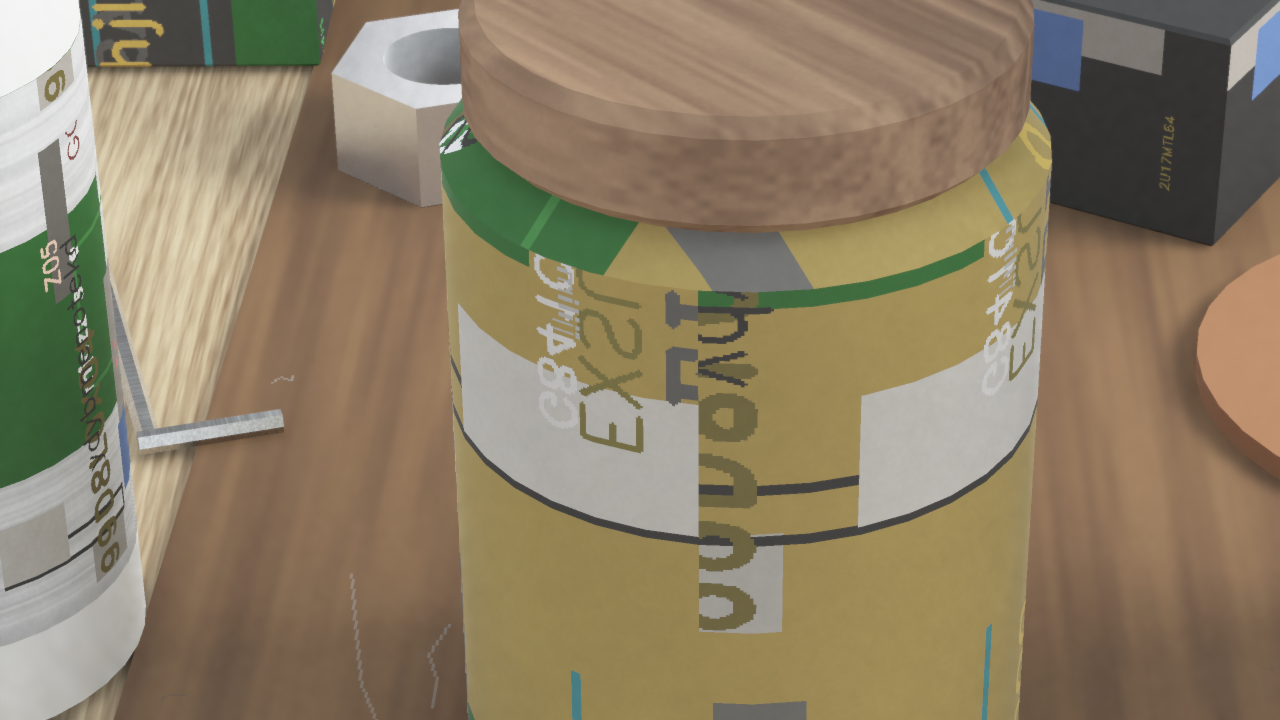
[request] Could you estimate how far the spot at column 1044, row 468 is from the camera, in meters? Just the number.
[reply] 0.516
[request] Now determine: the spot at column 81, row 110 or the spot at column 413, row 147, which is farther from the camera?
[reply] spot at column 413, row 147
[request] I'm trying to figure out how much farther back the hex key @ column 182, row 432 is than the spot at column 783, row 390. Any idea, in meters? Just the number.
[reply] 0.143
